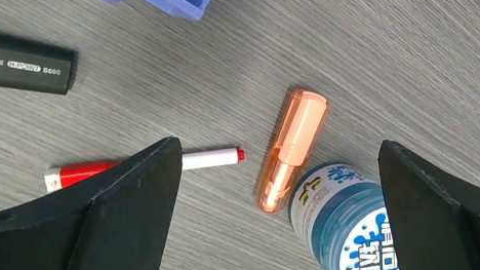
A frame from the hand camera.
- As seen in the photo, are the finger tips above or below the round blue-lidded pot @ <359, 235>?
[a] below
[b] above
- b
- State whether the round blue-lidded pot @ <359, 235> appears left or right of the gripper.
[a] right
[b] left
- a
